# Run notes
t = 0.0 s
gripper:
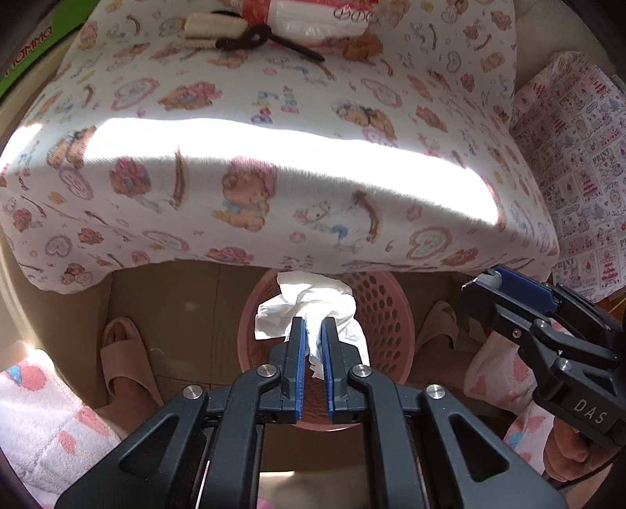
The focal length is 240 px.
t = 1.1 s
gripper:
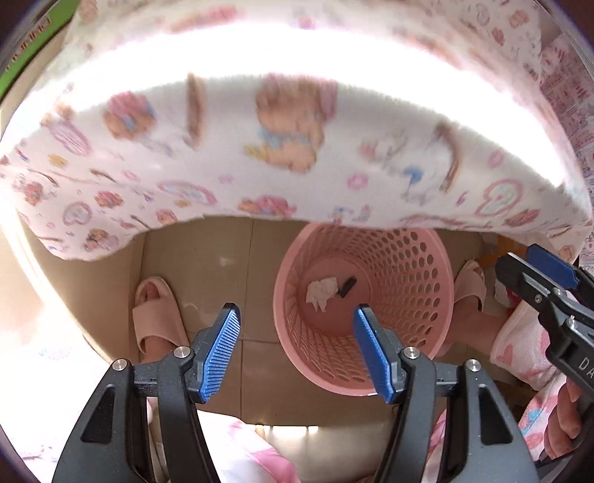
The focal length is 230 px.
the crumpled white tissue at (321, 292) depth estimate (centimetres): 44.5
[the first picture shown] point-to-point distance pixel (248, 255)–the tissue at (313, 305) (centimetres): 5.8
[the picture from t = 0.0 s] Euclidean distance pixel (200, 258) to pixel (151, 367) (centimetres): 39.8
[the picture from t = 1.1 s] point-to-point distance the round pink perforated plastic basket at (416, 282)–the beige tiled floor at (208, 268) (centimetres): 39.6
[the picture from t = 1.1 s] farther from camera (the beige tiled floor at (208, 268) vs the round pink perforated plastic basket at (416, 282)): beige tiled floor
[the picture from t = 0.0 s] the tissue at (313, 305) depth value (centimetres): 12.4
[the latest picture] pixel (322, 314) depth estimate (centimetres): 44.6
